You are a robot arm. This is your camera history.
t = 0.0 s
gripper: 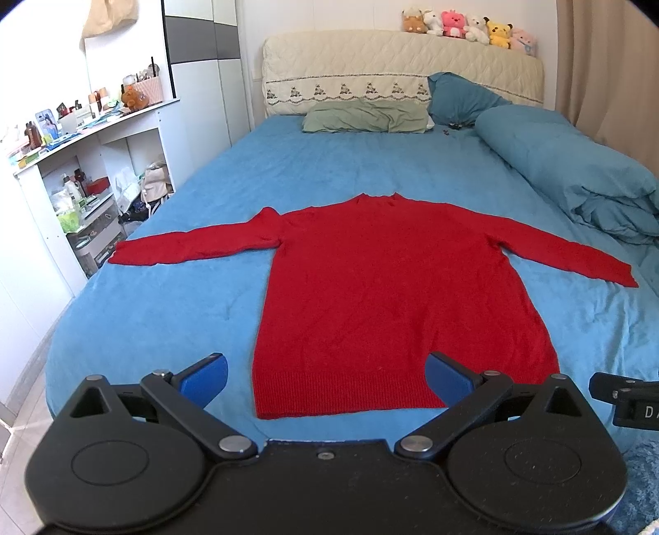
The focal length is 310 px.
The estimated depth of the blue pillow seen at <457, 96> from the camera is 133 centimetres.
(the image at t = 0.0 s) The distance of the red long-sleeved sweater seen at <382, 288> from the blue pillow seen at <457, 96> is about 150 centimetres.
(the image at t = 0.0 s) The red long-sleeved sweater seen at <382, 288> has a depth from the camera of 47 centimetres.
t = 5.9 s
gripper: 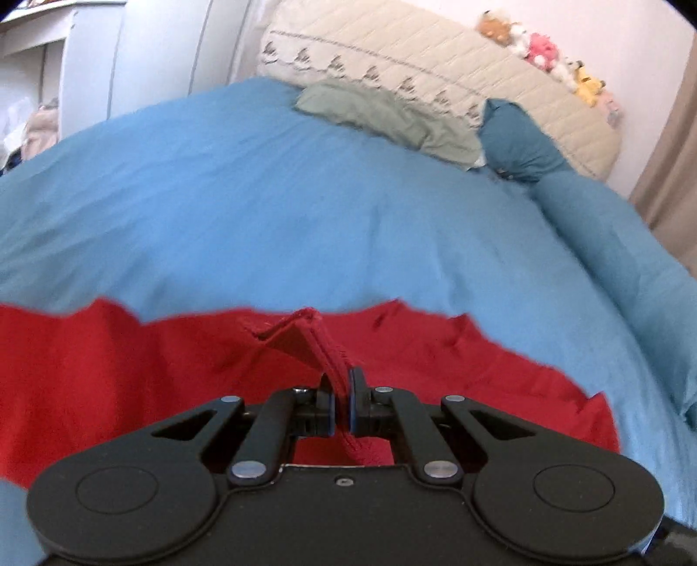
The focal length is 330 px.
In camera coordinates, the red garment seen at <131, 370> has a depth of 16 centimetres.
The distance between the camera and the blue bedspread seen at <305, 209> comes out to 40 centimetres.
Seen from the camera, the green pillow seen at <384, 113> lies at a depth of 87 centimetres.
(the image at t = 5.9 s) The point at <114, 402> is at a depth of 15 centimetres.
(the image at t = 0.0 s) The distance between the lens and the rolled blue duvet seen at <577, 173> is 58 centimetres.
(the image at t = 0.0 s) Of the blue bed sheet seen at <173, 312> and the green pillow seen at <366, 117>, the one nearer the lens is the blue bed sheet.
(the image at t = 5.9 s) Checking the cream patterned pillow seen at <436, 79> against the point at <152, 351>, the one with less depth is the point at <152, 351>.
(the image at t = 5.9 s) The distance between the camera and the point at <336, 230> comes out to 39 centimetres.
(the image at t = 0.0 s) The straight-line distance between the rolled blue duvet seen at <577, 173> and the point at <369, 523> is 93 centimetres.
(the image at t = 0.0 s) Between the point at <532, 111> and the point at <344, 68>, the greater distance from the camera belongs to the point at <344, 68>.
